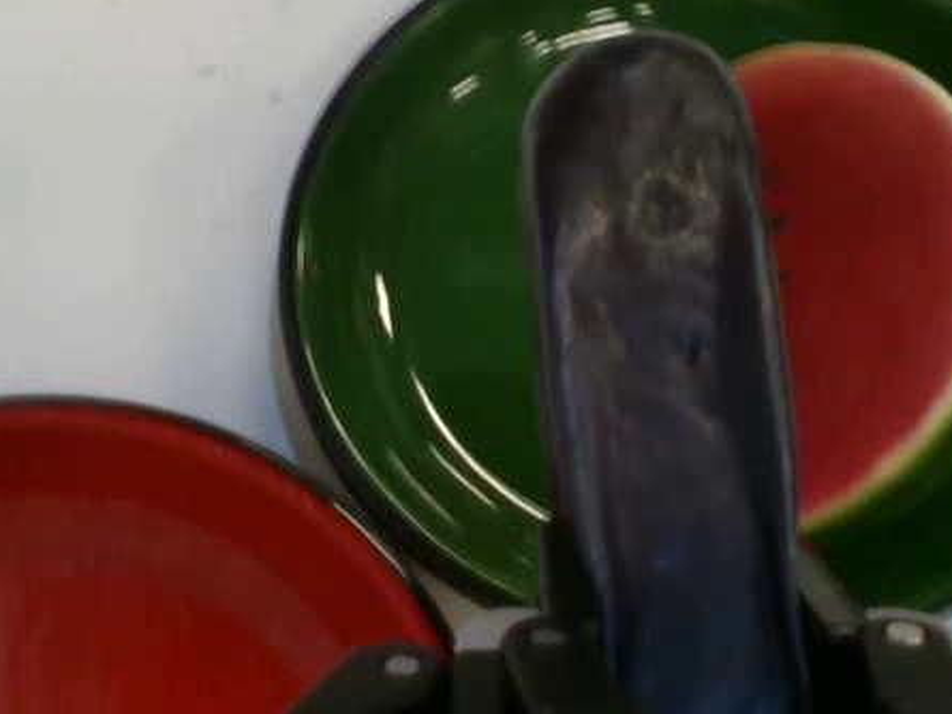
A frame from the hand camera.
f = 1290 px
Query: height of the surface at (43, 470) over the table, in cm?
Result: Approximately 2.5 centimeters.
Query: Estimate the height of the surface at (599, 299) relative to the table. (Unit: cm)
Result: Approximately 18.3 centimeters.
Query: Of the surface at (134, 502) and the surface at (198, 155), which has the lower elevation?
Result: The surface at (198, 155).
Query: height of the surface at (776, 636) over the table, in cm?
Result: Approximately 17.9 centimeters.
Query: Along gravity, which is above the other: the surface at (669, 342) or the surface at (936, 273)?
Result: The surface at (669, 342).
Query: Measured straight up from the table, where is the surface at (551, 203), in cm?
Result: Approximately 18.3 centimeters.
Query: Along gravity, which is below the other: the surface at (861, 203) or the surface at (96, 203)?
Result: The surface at (96, 203).
